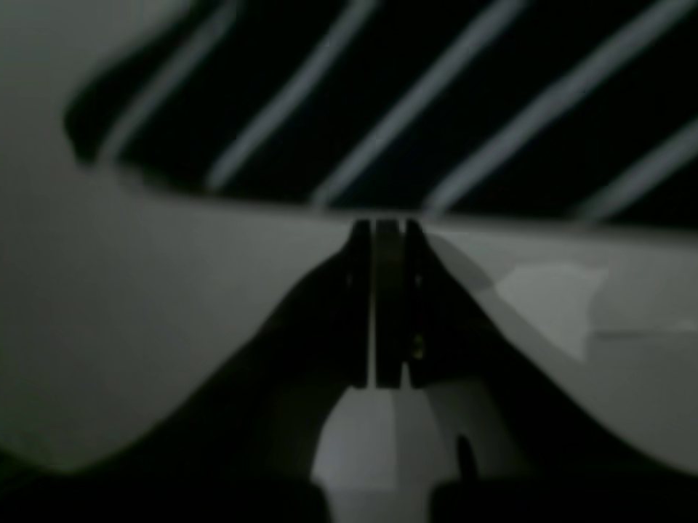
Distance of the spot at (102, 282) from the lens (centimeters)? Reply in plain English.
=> Roughly 17.9 cm.
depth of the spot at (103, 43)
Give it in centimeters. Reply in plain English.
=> Roughly 16.3 cm from the viewpoint.
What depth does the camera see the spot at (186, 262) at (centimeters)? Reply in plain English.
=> Roughly 16.4 cm.
